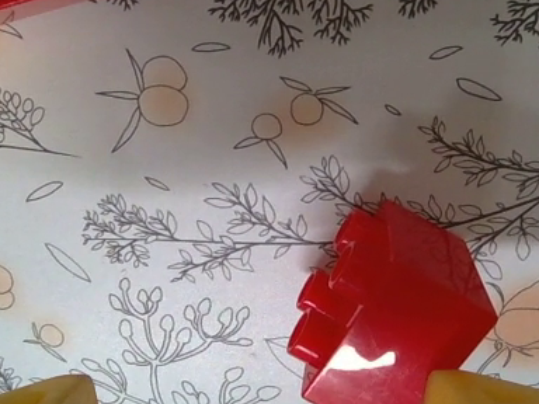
> After the wrist spins the camera 180 degrees about its viewing axis, where does the small red brick at (393, 323) appear, left or right?
A. left B. right
A
> Would lifting the small red brick at (393, 323) straight up in the picture leave it on the right side of the image?
A. no B. yes
B
